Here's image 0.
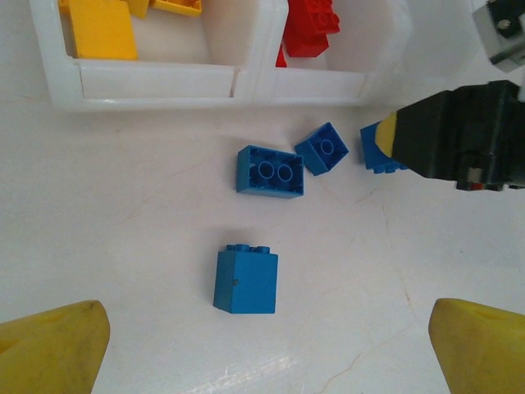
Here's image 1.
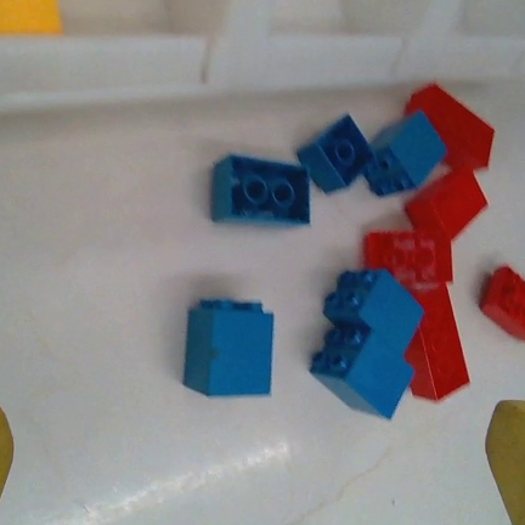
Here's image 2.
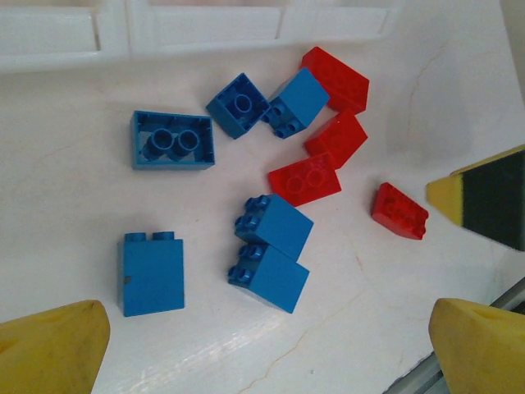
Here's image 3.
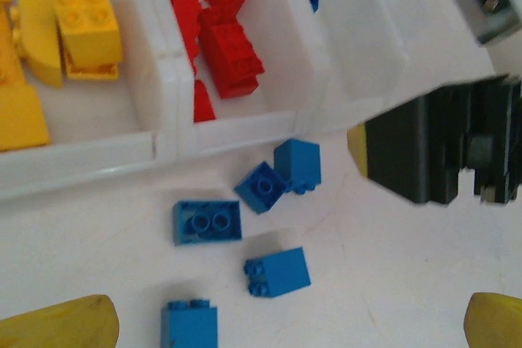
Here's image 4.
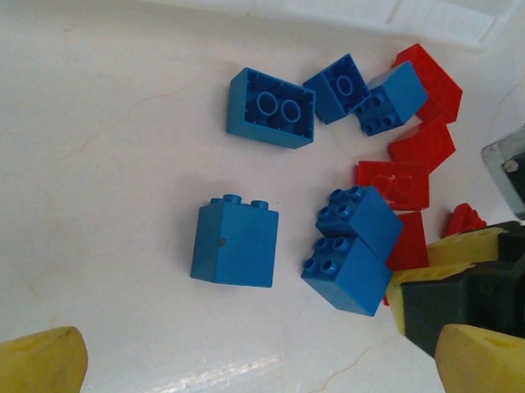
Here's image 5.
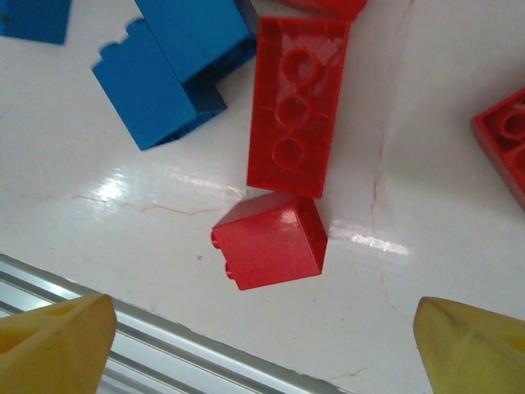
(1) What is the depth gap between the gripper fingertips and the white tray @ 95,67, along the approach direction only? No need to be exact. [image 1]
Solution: ~13 cm
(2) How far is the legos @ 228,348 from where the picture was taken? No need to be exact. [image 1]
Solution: ~21 cm
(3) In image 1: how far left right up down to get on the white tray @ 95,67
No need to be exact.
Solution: left by 6 cm, up by 6 cm
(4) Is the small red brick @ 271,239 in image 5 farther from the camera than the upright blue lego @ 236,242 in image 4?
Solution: no
